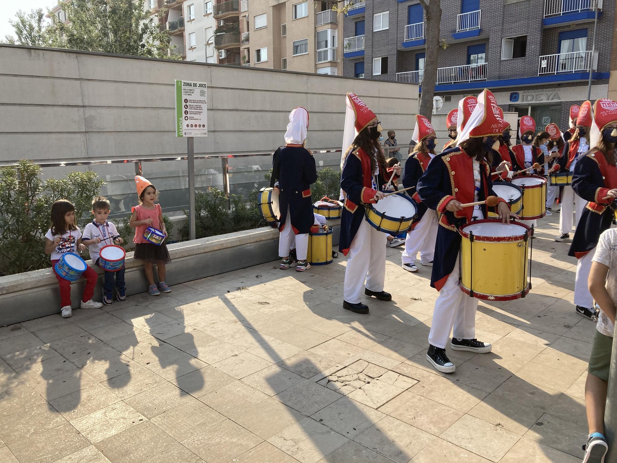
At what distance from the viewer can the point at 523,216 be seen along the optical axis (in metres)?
7.64

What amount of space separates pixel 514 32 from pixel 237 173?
29190 mm

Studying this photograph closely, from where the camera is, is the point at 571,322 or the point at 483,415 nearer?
the point at 483,415

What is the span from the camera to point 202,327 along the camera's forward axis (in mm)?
5273

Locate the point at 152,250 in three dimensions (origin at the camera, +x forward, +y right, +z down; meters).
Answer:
(6.19, -1.90, 0.23)

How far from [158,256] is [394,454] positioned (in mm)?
3994

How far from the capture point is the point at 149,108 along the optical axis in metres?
13.5

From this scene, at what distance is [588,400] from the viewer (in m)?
2.75

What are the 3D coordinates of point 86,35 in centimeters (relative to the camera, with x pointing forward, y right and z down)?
(2458, -1070, -947)

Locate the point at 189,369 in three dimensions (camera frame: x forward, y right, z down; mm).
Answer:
(4344, -1011, 1177)

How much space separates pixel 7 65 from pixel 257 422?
36.1 ft

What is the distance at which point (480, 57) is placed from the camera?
3419 centimetres

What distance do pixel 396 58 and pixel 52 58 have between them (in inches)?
1184

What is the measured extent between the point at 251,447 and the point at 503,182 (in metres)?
4.93

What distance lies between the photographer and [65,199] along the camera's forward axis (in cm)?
623

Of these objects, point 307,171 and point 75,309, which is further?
point 307,171

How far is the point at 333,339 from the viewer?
4988 millimetres

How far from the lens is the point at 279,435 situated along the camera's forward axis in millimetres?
3389

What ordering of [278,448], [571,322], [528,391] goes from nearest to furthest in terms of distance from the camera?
1. [278,448]
2. [528,391]
3. [571,322]

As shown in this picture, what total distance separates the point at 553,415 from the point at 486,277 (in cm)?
105

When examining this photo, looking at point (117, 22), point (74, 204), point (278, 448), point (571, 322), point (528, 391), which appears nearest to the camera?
point (278, 448)

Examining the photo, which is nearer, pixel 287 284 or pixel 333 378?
pixel 333 378

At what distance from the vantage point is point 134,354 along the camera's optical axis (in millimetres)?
4656
